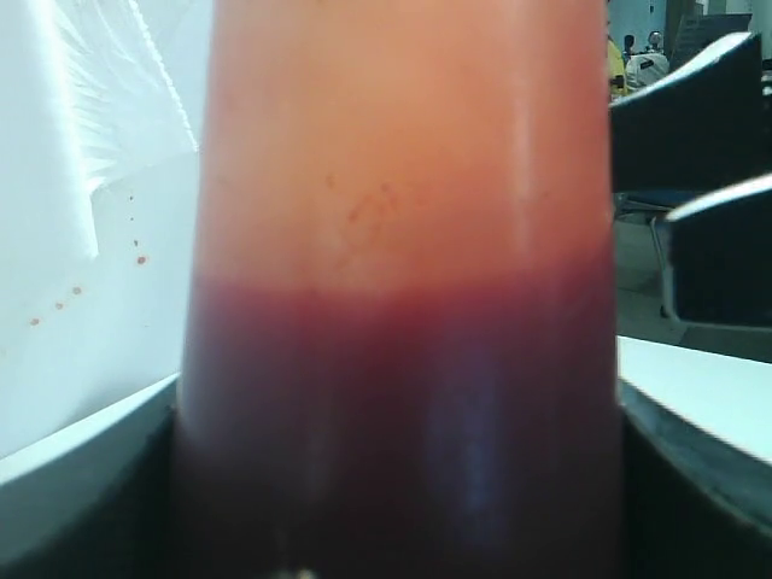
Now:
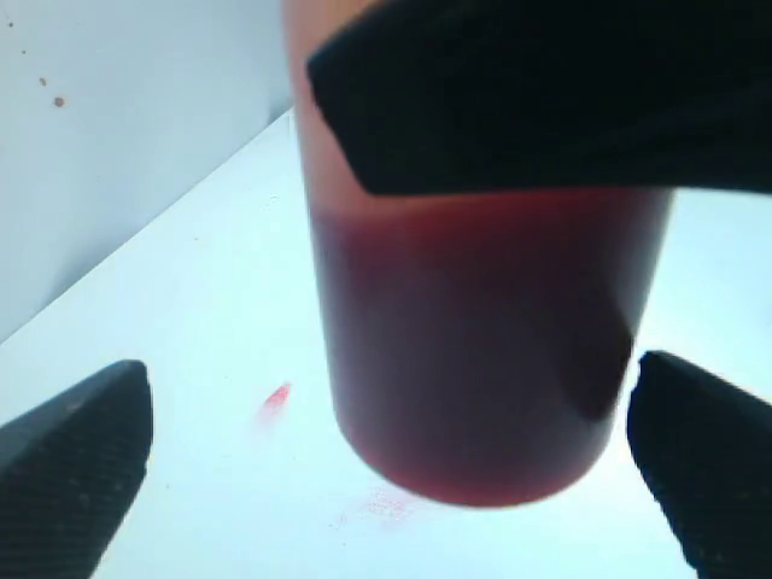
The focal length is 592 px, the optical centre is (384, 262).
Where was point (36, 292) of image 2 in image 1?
[59, 413]
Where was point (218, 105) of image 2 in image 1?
hidden
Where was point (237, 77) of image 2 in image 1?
hidden
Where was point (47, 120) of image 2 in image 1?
[127, 273]
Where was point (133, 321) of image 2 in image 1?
hidden
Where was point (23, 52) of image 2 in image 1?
[131, 219]
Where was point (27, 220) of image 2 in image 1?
[78, 349]
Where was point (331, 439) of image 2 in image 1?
out of view
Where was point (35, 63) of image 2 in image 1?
[136, 229]
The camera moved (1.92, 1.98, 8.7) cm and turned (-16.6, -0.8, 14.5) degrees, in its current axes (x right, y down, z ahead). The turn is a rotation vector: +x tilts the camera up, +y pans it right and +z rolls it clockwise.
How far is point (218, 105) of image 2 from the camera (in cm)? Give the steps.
Same point in image 1: hidden, so can't triangulate
Depth ≈ 62.0 cm
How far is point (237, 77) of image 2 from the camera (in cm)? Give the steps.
Same point in image 1: hidden, so can't triangulate
Depth ≈ 63.4 cm
